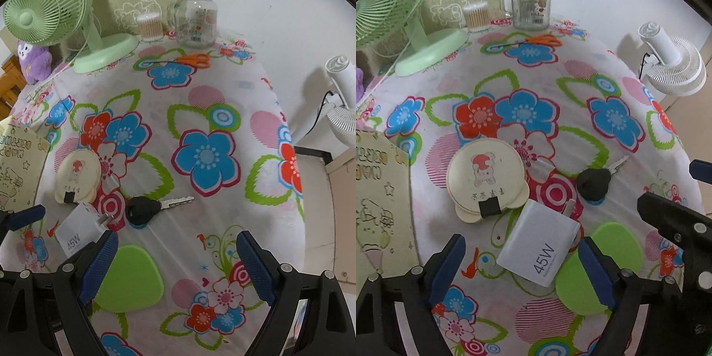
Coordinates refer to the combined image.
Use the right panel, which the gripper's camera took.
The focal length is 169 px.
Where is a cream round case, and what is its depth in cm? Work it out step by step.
Location: (486, 178)
Edge pixels: (447, 191), (523, 164)
Size in pixels = sqrt((523 - 447)^2 + (191 - 164)^2) = 81 px
Physical size: about 7.5 cm
Depth = focal length * physical size / size in pixels = 169 * 7.5 / 81 = 15.6 cm
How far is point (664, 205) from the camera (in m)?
0.065
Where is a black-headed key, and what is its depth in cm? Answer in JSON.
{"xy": [594, 183], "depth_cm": 14.8}
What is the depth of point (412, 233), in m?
0.140
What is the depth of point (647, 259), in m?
0.133
